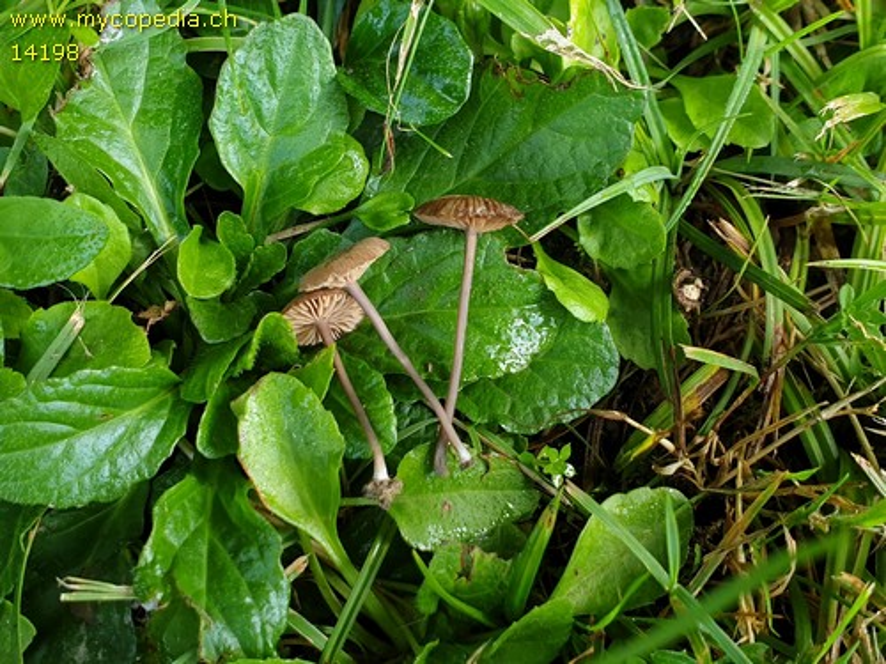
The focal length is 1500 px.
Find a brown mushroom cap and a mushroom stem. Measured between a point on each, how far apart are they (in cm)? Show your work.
Brown mushroom cap: at (468, 213), depth ≈ 27.1 cm
Mushroom stem: at (458, 346), depth ≈ 28.1 cm
Difference across the image ≈ 2.4 cm
Depth difference = 28.1 - 27.1 = 1.0 cm
Distance = √(difference across the image² + depth difference²) = √(2.4² + 1.0²) = 2.6 cm
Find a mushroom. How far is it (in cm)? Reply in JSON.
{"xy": [474, 227], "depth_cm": 27.9}
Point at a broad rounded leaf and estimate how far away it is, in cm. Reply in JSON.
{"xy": [523, 147], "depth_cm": 29.1}
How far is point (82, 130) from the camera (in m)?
0.291
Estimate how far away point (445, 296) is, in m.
0.290
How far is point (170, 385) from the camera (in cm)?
28.2
